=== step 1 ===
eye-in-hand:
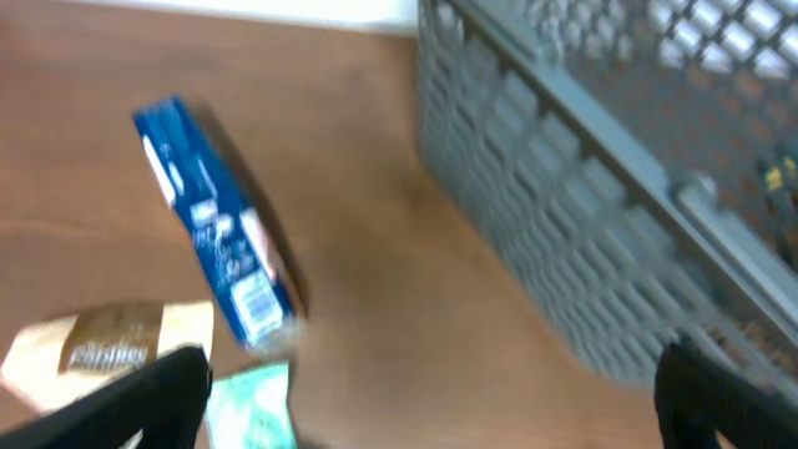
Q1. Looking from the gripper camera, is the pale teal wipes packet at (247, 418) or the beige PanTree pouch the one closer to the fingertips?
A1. The pale teal wipes packet

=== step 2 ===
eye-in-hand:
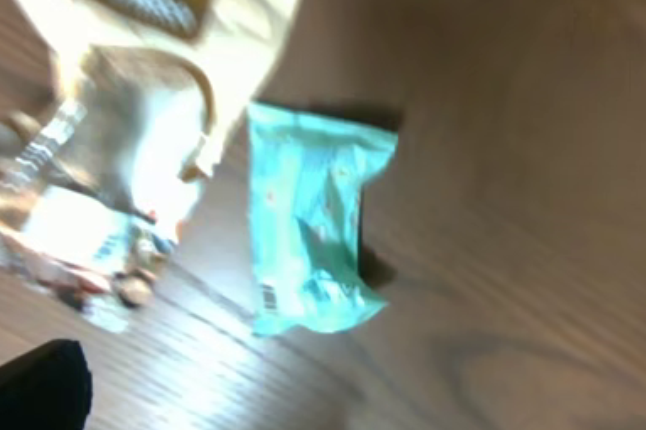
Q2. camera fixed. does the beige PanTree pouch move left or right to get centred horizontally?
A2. Right

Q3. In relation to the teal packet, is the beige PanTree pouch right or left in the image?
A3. Left

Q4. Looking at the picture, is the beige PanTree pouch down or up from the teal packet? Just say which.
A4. Up

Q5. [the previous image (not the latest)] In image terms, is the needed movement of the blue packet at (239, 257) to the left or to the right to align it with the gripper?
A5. Right

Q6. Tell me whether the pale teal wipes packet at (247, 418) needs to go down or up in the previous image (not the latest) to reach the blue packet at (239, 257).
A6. Up

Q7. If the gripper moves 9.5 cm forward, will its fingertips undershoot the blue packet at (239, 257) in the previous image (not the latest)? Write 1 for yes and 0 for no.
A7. 1

